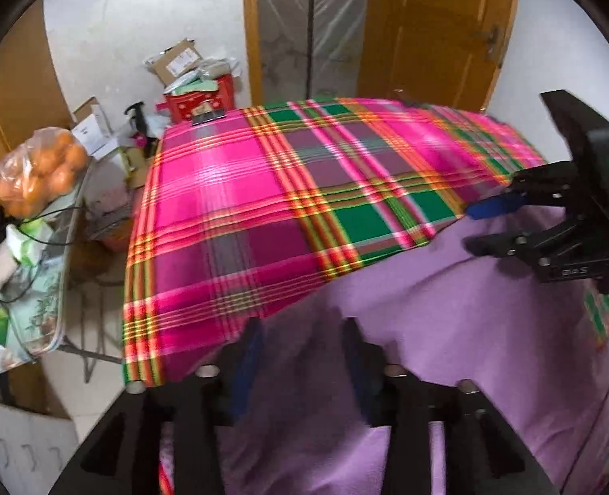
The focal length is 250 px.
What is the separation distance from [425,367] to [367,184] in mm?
161

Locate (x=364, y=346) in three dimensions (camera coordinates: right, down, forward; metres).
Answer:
(0.023, 0.038, 0.088)

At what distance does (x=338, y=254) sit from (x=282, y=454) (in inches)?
5.14

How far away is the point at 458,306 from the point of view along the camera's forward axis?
13.7cm

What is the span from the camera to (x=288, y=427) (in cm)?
9.7

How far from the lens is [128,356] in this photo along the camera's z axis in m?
0.122

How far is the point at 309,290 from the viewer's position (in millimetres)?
157

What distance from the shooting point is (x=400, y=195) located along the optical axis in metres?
0.210

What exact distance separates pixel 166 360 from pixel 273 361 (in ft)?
0.233

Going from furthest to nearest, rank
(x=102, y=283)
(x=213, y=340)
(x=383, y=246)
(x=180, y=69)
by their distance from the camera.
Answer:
(x=102, y=283) → (x=180, y=69) → (x=383, y=246) → (x=213, y=340)

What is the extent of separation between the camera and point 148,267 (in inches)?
6.38

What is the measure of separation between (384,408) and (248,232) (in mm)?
149

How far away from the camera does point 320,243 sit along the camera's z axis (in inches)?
7.00

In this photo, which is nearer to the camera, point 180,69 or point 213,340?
point 213,340

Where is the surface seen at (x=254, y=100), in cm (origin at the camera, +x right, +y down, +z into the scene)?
(-26.9, -80.1, 116.7)

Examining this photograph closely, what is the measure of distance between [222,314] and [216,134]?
22.7 centimetres

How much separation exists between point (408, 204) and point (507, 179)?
0.204 metres

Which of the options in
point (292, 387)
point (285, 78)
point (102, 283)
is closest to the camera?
point (292, 387)

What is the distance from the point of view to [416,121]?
312 mm

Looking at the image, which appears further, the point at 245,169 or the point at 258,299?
the point at 245,169

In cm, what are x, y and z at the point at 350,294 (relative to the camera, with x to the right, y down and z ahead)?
(2.6, 2.6, 13.5)

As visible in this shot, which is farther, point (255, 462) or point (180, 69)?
point (180, 69)

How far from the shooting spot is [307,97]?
60.43 inches
